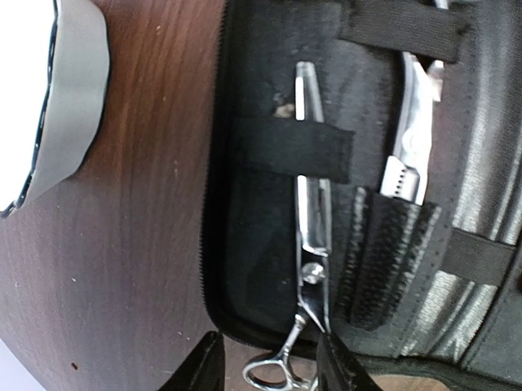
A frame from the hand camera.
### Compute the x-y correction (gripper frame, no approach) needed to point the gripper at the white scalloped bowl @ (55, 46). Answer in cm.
It's 7.9 cm to the left and 11.1 cm up in the gripper's frame.

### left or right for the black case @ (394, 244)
Pretty sure it's right.

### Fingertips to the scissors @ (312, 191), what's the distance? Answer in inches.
My estimate: 2.3 in.

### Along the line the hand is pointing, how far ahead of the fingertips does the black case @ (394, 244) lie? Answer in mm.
11 mm ahead.

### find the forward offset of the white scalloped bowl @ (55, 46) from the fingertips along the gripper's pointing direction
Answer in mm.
Close to 21 mm.

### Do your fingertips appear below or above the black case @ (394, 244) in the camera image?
The fingertips appear below the black case @ (394, 244) in the camera image.

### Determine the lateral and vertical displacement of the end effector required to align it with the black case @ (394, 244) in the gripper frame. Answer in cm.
To line the gripper up with the black case @ (394, 244) in its own frame, it should move 4.2 cm to the right and 3.8 cm up.

